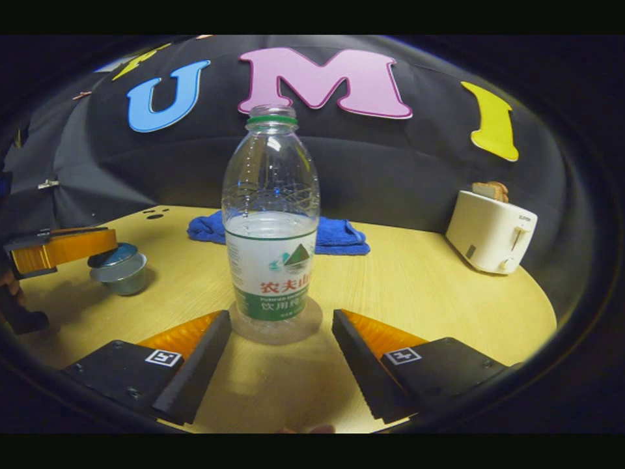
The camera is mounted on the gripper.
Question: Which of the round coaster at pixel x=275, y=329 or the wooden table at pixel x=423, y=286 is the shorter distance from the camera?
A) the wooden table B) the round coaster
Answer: B) the round coaster

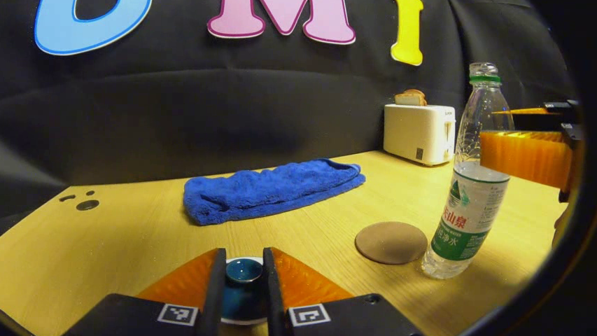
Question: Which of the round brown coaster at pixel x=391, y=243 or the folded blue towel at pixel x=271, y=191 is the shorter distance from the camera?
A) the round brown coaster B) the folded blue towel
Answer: A) the round brown coaster

